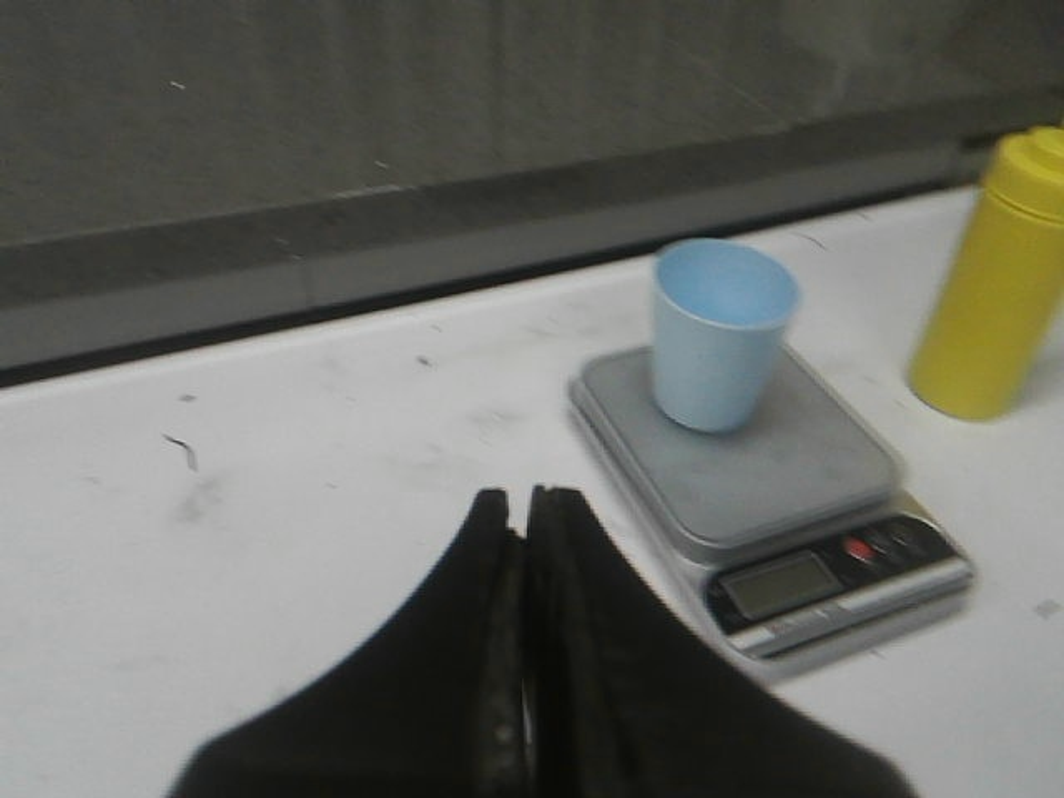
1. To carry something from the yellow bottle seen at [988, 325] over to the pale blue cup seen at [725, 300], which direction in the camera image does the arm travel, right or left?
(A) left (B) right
A
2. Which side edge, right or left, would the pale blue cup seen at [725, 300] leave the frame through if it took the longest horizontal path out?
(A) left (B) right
A
